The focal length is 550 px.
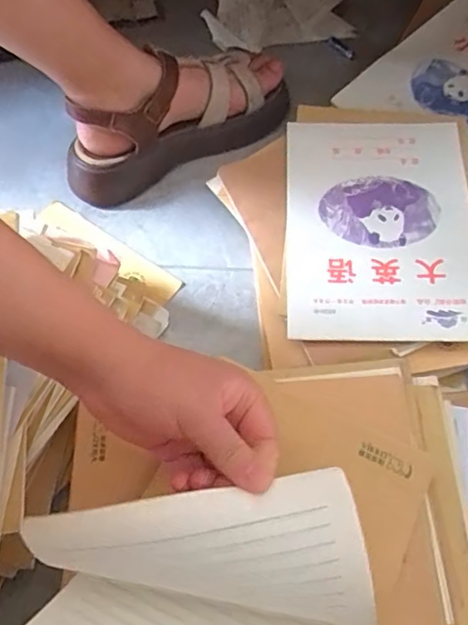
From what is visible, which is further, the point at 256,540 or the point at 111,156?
the point at 111,156

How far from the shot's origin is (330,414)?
42.5 cm

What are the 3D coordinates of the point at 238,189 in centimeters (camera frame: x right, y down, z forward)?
(0.5, -12.9, 57.1)

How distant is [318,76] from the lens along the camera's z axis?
2.256ft

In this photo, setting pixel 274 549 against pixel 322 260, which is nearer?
pixel 274 549

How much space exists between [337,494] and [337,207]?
1.048 feet

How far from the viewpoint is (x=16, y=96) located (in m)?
0.72

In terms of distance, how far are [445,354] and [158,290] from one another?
28.4 centimetres

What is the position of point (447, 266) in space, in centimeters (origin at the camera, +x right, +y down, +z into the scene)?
(20.2, -4.3, 50.7)

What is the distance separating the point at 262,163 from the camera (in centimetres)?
58.0

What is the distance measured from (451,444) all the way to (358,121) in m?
0.36

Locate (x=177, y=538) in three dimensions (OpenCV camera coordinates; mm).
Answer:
(-30, 122, 299)

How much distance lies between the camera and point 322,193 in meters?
0.56

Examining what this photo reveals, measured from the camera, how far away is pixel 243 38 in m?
0.72

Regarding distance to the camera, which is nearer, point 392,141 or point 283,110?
point 392,141

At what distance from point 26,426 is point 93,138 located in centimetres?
31.3

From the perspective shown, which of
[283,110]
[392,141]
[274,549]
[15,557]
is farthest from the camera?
[283,110]

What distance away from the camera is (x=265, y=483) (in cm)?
31.4

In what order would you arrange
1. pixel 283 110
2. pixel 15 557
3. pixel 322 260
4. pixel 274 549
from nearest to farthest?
pixel 274 549
pixel 15 557
pixel 322 260
pixel 283 110

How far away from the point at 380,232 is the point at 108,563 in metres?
0.38

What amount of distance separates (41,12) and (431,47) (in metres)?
0.45

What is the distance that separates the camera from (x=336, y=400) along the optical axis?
1.404ft

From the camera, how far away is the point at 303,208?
545mm
